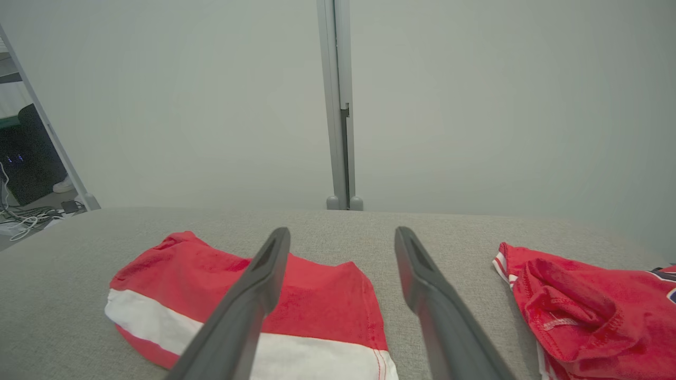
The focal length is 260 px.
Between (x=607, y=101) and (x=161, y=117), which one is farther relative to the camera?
(x=161, y=117)

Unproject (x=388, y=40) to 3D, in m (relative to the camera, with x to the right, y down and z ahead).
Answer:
(0.118, -0.385, 0.584)

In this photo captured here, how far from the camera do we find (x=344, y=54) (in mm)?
617

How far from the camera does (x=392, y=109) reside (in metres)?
0.655

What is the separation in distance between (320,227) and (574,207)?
720mm

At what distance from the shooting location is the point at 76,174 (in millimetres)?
971

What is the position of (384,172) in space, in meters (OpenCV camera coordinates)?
(0.136, -0.108, 0.745)

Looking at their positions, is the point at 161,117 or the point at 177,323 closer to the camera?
the point at 177,323

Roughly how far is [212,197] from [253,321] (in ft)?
3.067

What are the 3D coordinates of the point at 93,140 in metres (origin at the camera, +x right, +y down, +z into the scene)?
(-0.843, -0.242, 0.881)

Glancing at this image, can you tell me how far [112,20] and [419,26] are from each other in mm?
800

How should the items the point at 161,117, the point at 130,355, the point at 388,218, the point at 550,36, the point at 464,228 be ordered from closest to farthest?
1. the point at 130,355
2. the point at 464,228
3. the point at 388,218
4. the point at 550,36
5. the point at 161,117

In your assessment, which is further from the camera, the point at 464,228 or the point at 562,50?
the point at 562,50

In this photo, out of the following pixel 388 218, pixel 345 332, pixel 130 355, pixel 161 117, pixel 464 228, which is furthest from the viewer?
pixel 161 117

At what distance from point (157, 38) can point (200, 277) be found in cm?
77.6

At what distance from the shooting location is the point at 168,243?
28.1 centimetres

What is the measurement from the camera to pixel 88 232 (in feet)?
1.497

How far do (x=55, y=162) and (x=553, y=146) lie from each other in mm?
2697

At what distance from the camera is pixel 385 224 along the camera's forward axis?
418mm

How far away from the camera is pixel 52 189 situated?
1755 mm

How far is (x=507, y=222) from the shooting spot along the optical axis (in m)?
0.412

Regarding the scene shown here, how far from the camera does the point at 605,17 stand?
18.98 inches

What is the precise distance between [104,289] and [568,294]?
1.596 ft
